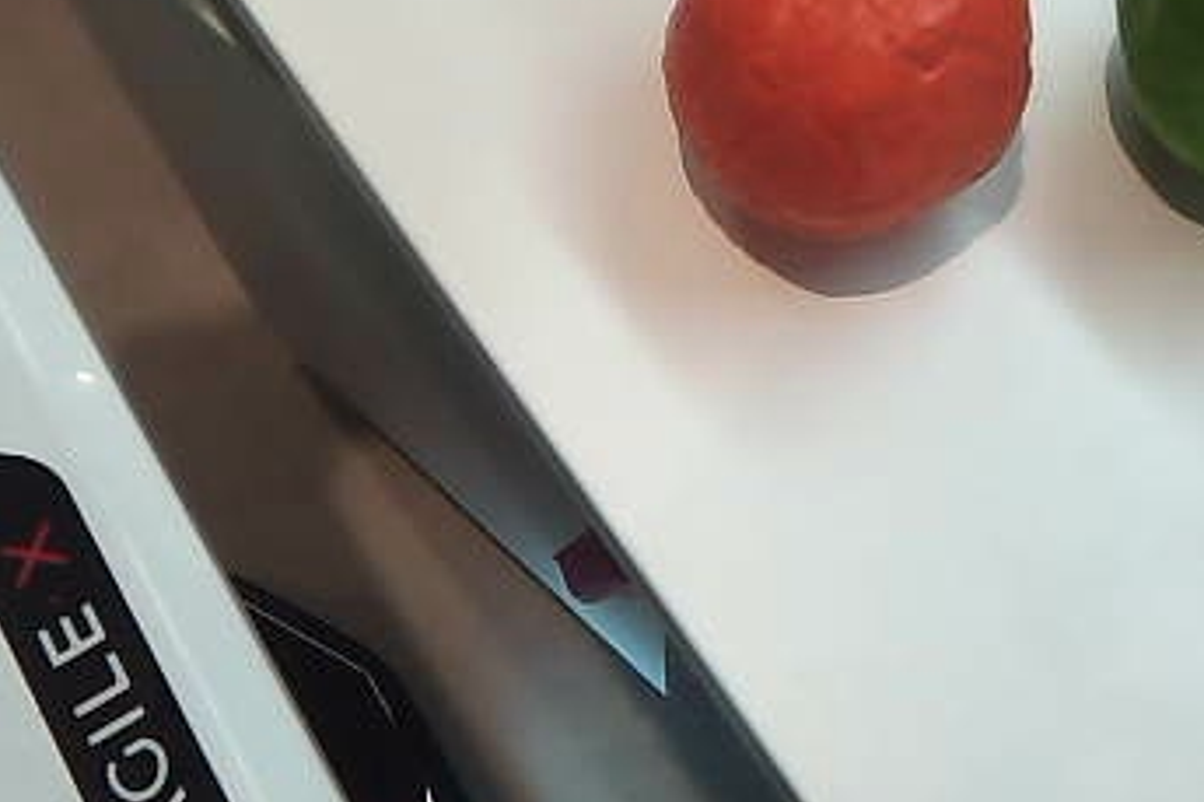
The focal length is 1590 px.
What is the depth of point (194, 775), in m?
0.342
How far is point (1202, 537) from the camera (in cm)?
32.9
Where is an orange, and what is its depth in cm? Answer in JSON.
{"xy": [852, 54], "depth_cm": 29.6}
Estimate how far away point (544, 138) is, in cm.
38.1
